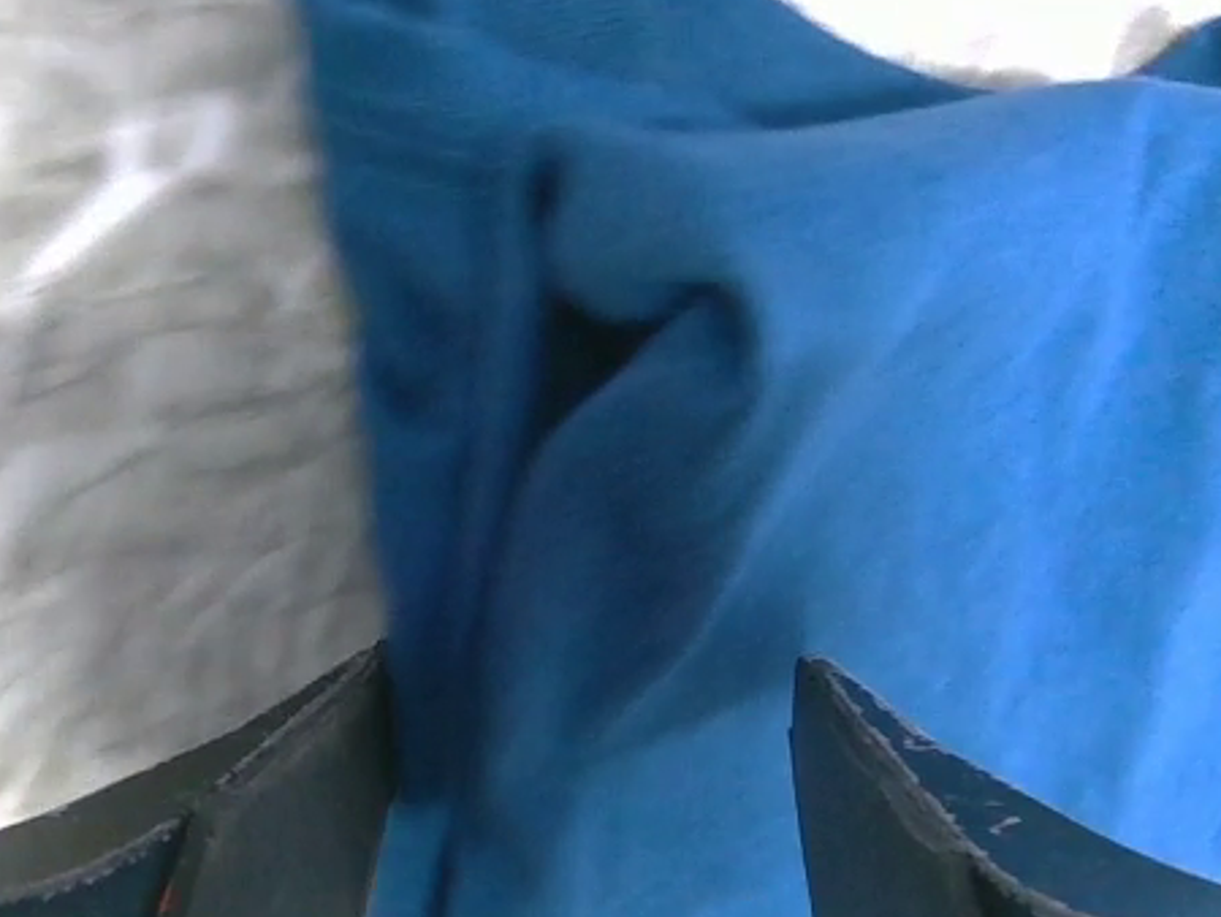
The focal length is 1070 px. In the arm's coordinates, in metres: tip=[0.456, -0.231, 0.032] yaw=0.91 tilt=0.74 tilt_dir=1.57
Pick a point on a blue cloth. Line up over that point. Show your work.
Blue cloth: at (1021, 405)
Spot straight below the gripper: (591, 675)
Gap right in the image ≈ 0.068 m
Gap up in the image ≈ 0.031 m
Image right, in the arm's axes = (cos(yaw), sin(yaw)) = (cos(0.91), sin(0.91)) = (0.614, 0.790)
Image up, in the arm's axes = (-sin(yaw), cos(yaw)) = (-0.790, 0.614)
Move = gap right · image right + gap up · image up = 0.068 · (0.614, 0.790) + 0.031 · (-0.790, 0.614) = (0.017, 0.073) m
Target = tip + move = (0.456, -0.231) + (0.017, 0.073) = (0.473, -0.158) m
Length of the move = √(0.017² + 0.073²) = 0.075 m
Lined up before the move (within 0.02 m)? 0.075 ≥ 0.02, so no
